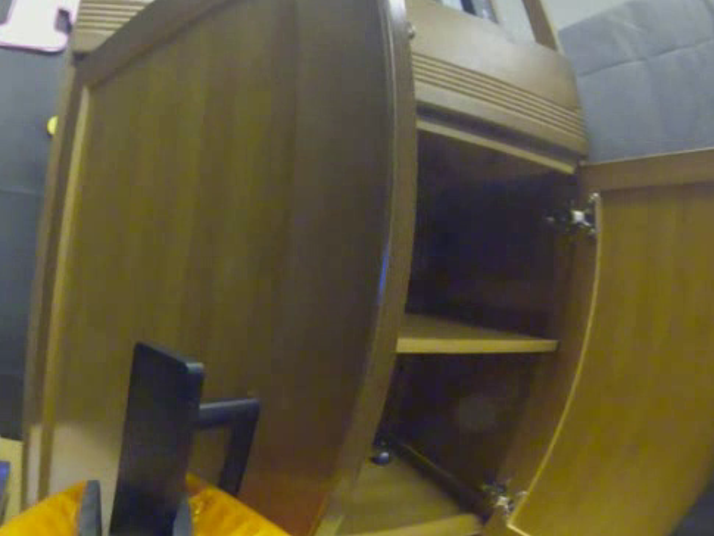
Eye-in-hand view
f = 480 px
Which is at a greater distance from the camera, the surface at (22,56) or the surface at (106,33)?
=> the surface at (22,56)
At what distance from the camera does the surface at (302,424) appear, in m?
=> 0.137 m
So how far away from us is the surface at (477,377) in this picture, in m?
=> 0.686 m
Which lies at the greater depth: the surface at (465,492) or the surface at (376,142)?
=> the surface at (465,492)
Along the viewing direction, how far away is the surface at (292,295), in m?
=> 0.150 m
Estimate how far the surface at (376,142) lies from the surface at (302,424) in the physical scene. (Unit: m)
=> 0.096 m
